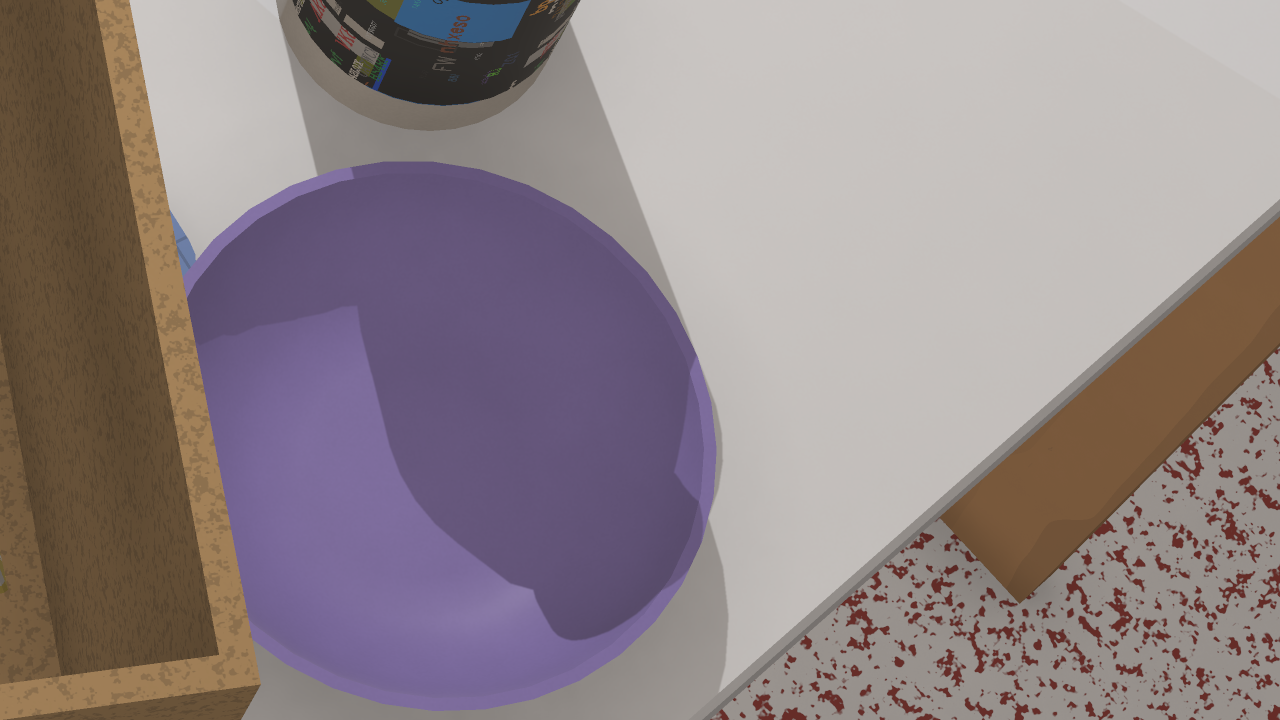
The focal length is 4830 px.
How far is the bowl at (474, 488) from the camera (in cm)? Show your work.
True size: about 13.0 cm
Endpoints: (412, 162), (516, 702)
Size in pixels = sqrt((516 - 412)^2 + (702 - 162)^2) = 550 px
Depth = focal length * true size / size in pixels = 4830 * 13.0 / 550 = 114.2 cm
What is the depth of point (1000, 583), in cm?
205.7
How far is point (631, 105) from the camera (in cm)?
116.2
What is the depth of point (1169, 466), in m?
2.096
